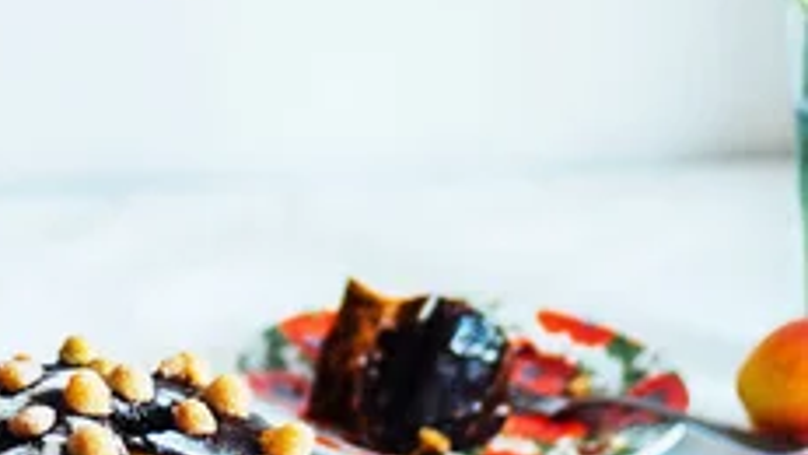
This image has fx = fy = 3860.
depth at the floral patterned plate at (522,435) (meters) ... 1.7
